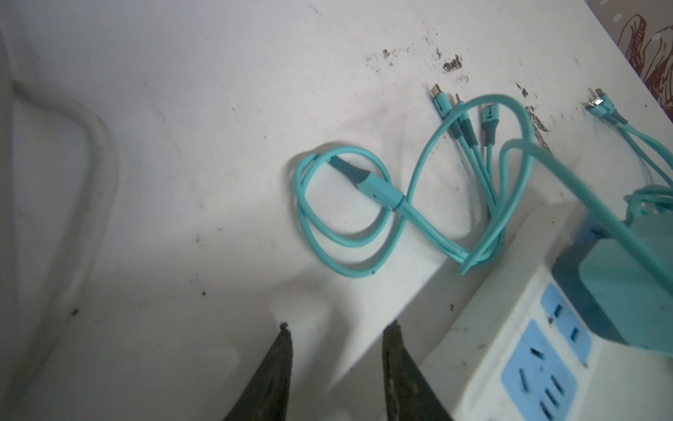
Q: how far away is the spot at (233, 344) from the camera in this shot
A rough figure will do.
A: 92 mm
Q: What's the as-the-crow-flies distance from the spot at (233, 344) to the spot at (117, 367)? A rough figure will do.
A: 36 mm
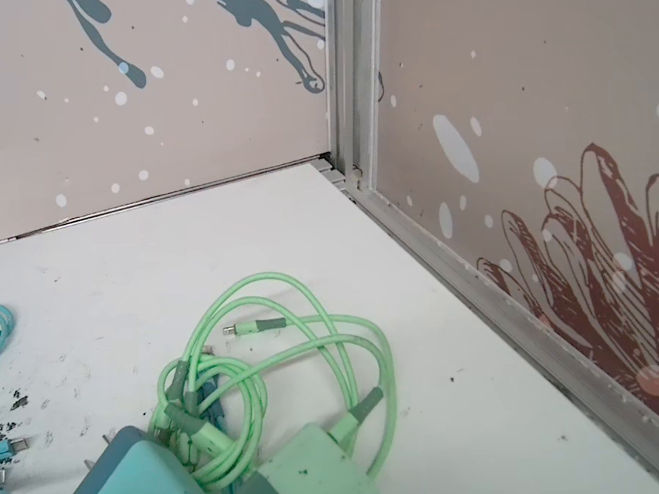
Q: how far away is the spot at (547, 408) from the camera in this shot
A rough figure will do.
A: 256 mm
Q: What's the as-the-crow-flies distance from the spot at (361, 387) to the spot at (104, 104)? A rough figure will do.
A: 333 mm
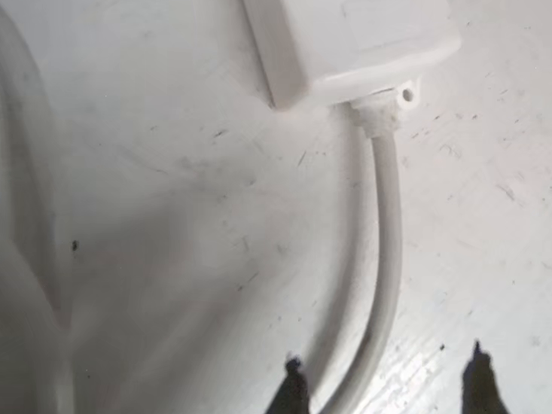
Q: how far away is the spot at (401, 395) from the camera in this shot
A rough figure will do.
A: 155 mm
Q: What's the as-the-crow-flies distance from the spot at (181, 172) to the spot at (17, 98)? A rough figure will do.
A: 39 mm
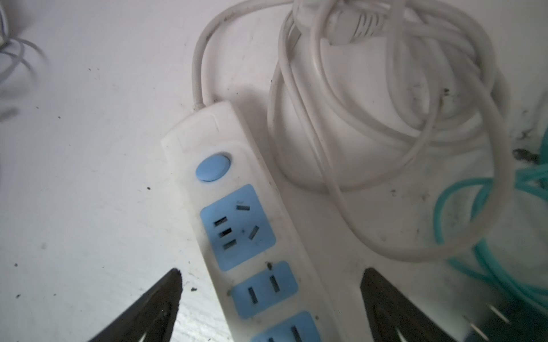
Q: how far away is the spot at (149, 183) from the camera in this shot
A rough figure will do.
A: 146 mm
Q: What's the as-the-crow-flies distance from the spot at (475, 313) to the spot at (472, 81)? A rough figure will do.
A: 136 mm
